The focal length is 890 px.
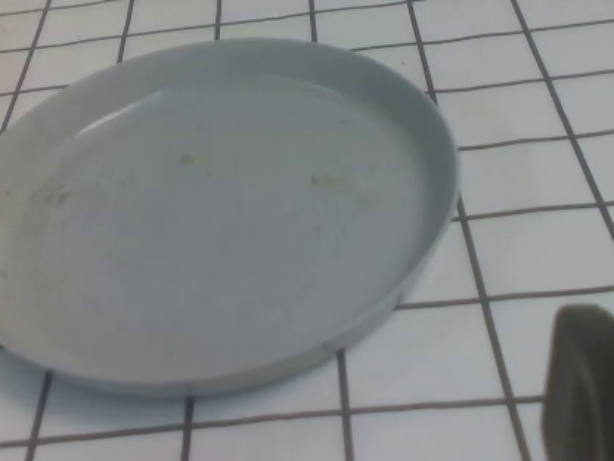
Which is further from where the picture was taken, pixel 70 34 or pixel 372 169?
pixel 70 34

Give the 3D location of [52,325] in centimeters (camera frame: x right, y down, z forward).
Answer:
(-9.4, 3.5, 32.9)

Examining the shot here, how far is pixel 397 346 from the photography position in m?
0.312

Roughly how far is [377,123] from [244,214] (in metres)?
0.077

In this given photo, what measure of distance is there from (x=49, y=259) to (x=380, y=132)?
149mm

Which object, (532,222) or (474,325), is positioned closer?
(474,325)

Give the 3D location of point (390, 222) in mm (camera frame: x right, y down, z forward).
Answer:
(32, -3, 349)

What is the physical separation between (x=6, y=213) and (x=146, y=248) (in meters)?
0.067

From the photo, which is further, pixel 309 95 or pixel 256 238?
pixel 309 95

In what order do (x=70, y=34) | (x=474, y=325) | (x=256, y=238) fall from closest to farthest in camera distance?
1. (x=474, y=325)
2. (x=256, y=238)
3. (x=70, y=34)

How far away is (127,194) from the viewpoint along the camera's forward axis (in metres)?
0.379

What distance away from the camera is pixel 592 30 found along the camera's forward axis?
447 mm

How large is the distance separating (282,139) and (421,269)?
0.364ft

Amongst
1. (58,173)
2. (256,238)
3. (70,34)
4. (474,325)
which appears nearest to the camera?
(474,325)

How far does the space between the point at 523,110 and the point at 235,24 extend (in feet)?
0.570

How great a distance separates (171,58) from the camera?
1.408 ft

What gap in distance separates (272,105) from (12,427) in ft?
0.613

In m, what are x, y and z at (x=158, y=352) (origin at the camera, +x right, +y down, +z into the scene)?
(-0.052, 0.043, 0.314)

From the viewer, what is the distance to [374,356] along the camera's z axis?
0.310 meters

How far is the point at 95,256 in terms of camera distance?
35.3cm

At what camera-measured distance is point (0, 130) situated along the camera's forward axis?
440 mm

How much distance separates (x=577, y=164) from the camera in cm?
37.3

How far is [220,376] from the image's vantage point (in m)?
0.287
